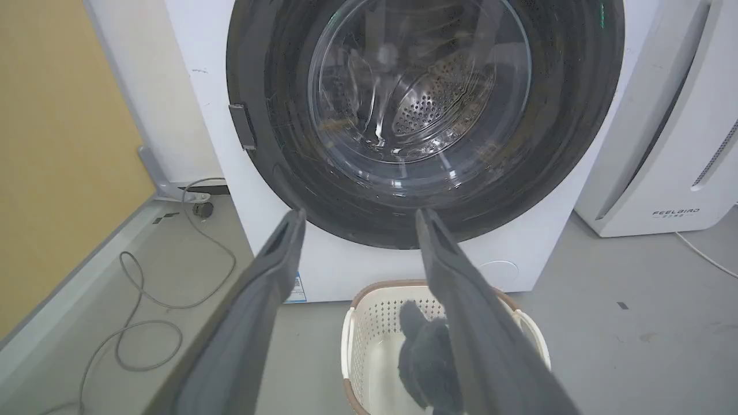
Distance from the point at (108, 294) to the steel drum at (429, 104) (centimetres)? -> 97.0 cm or so.
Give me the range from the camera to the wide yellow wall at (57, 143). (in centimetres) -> That's 68.3 cm.
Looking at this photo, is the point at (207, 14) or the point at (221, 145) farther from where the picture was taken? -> That would be the point at (221, 145).
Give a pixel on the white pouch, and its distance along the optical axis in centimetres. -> I can't answer that: there isn't a white pouch in the photo.
